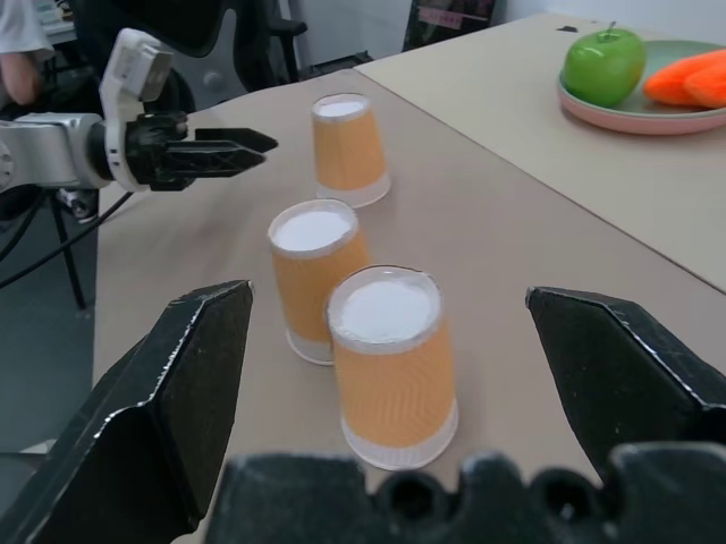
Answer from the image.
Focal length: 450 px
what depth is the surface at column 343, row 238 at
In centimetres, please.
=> 25.0 cm.
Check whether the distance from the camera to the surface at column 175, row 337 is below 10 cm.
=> Yes.
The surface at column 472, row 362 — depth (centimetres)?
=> 27.0 cm.
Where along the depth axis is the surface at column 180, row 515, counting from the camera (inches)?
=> 2.6 in.
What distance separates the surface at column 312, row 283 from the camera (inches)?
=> 10.0 in.
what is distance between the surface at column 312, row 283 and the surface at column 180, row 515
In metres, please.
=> 0.190 m.
